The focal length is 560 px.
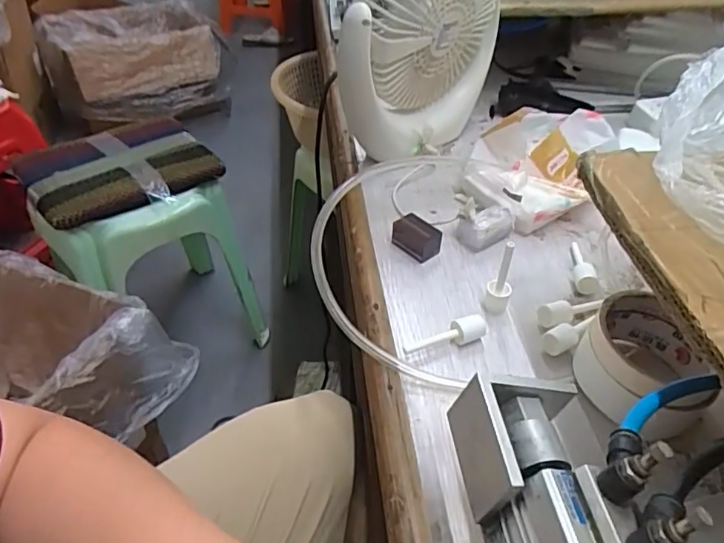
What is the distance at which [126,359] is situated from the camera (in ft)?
2.481

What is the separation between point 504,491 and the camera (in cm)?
24.2

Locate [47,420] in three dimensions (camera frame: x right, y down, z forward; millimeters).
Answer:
(-164, 78, 304)

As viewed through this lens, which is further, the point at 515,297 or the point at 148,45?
the point at 148,45

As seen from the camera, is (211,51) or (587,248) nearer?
(587,248)

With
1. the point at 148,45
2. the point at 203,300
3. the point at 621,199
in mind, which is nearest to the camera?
the point at 621,199

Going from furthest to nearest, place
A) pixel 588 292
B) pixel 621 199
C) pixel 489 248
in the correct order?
pixel 489 248, pixel 588 292, pixel 621 199

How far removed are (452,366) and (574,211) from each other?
21.9 cm

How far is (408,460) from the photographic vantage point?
337mm

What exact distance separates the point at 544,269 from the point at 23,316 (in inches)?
30.28

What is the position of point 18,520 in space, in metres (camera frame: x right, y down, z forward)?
(-0.152, 0.110, 0.257)

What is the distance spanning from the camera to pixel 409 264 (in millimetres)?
481

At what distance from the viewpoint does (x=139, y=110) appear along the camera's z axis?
6.574ft

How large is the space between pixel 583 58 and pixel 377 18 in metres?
0.457

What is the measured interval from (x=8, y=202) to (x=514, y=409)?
154.0 centimetres

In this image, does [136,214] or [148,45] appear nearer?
[136,214]

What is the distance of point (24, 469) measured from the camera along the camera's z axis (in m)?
0.270

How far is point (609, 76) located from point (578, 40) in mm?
78

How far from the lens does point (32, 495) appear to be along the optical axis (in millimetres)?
258

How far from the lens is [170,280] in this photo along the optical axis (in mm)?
1538

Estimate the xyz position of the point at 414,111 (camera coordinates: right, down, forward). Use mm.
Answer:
(56, -170, 594)

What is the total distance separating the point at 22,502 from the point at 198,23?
213.0 cm

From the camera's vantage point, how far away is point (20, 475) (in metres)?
0.267
